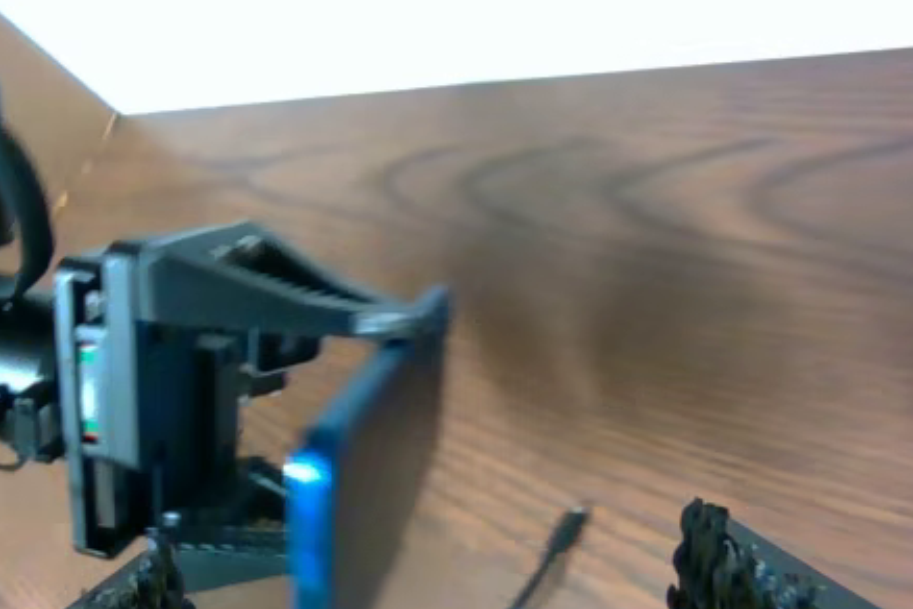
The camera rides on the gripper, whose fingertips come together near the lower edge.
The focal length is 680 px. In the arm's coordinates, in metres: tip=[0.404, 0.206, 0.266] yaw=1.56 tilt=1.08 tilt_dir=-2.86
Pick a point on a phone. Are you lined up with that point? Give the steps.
Phone: at (357, 470)
Where the gripper would land if lowered vertically: below the image
Gap right in the image ≈ -0.032 m
Gap up in the image ≈ 0.038 m
Image right, in the arm's axes = (cos(yaw), sin(yaw)) = (cos(1.56), sin(1.56)) = (0.011, 1.000)
Image up, in the arm's axes = (-sin(yaw), cos(yaw)) = (-1.000, 0.011)
Move = gap right × image right + gap up × image up = -0.032 × (0.011, 1.000) + 0.038 × (-1.000, 0.011) = (-0.038, -0.032) m
Goal = tip + move = (0.404, 0.206) + (-0.038, -0.032) = (0.366, 0.174) m
Distance to move = √((-0.038)² + (-0.032)²) = 0.050 m
Lined up (within 0.02 m)? 0.050 ≥ 0.02, so no
